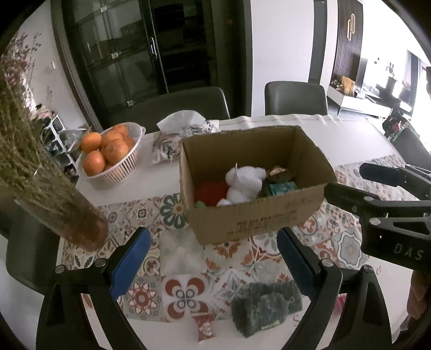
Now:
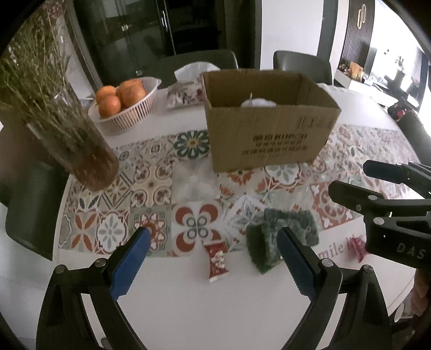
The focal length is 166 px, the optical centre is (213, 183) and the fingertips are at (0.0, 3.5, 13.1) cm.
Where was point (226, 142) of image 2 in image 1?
[208, 230]
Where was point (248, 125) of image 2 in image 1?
[230, 217]
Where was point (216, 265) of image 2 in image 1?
[203, 333]
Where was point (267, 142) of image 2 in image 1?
[252, 224]
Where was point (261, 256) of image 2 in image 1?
[244, 326]
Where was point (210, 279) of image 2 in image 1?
[199, 342]
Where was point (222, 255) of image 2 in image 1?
[209, 325]
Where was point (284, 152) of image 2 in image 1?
[271, 225]
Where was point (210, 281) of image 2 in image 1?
[199, 343]
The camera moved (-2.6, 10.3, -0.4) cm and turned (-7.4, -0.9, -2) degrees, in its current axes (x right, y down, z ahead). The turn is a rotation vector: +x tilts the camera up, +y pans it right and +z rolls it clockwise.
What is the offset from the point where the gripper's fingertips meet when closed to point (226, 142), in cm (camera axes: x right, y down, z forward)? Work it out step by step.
In image 1: (208, 230)
Lens distortion: small
With the camera's turn undone = (208, 230) rotated by (7.4, 0.9, 2) degrees = (209, 207)
Shift in y = 207 - 142 = 65 px
Pixels from centre = 207 - 183 = 24 px
Depth = (focal length · move down - pixels from centre · move ahead) / shift = (166 · 10.3 - 24 · (-0.4)) / 65 = (1709.8 - (-9.6)) / 65 = 1719.4 / 65 = 26.5 cm
Right of the camera = (x - centre x) · depth / focal length = (226 - 213) · 26.5 / 166 = 2.1 cm
Down from the camera = (y - centre y) · depth / focal length = (142 - 183) · 26.5 / 166 = -6.5 cm
Offset = (right, down, depth) - fingertips = (2.1, -6.5, 26.5) - (0.0, 3.5, 13.1) = (2.1, -10.0, 13.4) cm
Between the fingers? no
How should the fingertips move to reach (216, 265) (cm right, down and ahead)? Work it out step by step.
In image 1: (203, 333)
Lens distortion: too large to triangulate
Depth by eye ≈ 23.0 cm
Right of the camera ≈ 0.4 cm
Down from the camera ≈ 12.6 cm
Offset = (right, down, depth) - fingertips = (0.4, 12.6, 23.0) - (0.0, 3.5, 13.1) = (0.4, 9.1, 9.9) cm
Between the fingers? no
